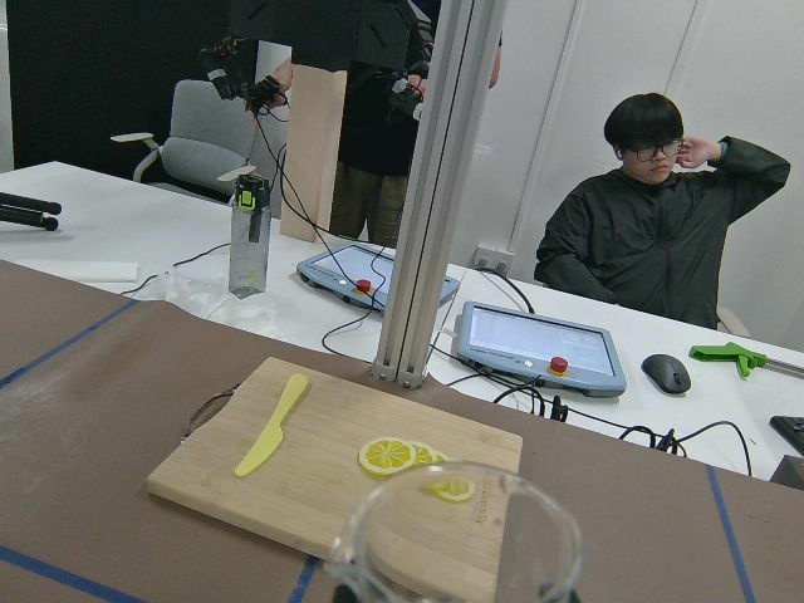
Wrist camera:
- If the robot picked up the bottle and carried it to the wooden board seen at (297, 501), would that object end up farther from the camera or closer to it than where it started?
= closer
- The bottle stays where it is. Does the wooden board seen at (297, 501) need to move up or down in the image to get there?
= up
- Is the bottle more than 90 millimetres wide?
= No.
